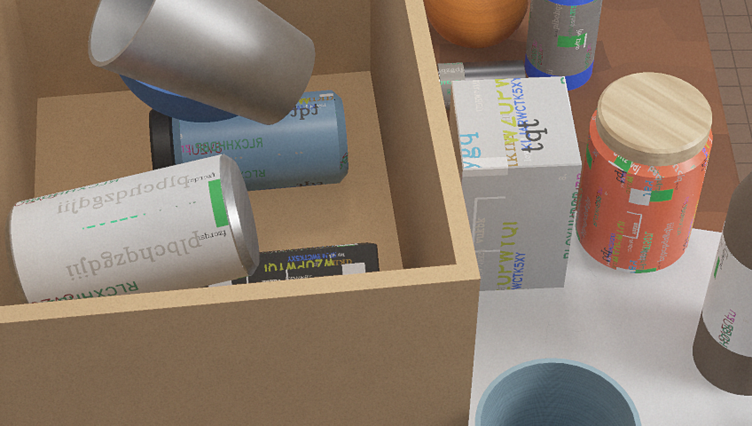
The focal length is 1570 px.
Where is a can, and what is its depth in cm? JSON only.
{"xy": [135, 234], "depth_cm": 80.2}
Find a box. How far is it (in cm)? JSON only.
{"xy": [517, 177], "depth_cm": 93.2}
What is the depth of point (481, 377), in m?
0.969
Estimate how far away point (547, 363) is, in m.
0.843
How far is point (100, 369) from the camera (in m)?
0.758
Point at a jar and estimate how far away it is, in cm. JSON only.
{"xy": [262, 147], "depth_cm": 102.2}
